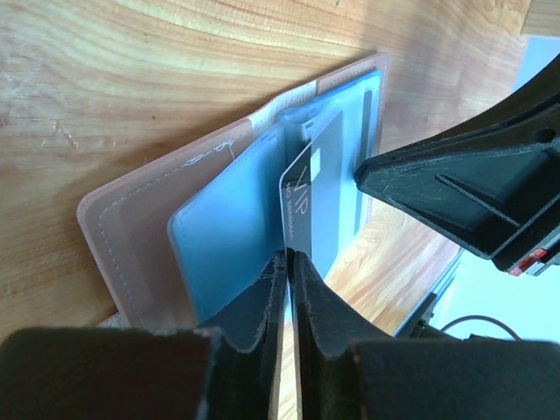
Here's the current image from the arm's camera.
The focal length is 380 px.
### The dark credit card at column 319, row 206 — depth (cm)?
It's 16.0 centimeters away.

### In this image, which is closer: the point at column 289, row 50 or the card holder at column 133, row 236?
The card holder at column 133, row 236 sits closer.

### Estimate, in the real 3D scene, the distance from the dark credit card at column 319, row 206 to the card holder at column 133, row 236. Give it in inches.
Looks like 3.1 inches.

